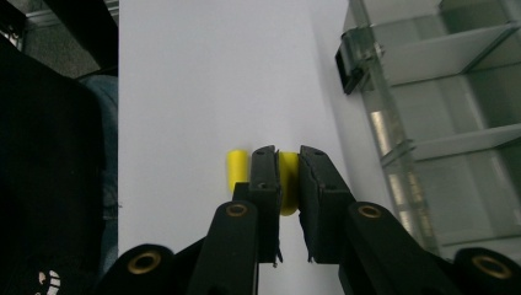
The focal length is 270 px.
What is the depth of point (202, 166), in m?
0.167
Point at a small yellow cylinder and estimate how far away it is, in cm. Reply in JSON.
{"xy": [237, 155], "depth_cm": 15.4}
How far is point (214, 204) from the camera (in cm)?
16.0
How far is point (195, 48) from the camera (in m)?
0.193
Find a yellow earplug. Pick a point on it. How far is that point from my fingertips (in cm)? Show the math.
Where the fingertips would meet: at (281, 163), depth ≈ 11.2 cm
Yellow earplug: at (288, 157), depth ≈ 9.3 cm
Forward = object depth - fingertip depth = 9.3 - 11.2 = -1.9 cm
Right of the fingertips ≈ 0.1 cm
Down from the fingertips ≈ -0.3 cm
Total distance = sqrt(forward^2 + right^2 + down^2) = sqrt((-1.9)^2 + 0.1^2 + (-0.3)^2) = 1.9 cm
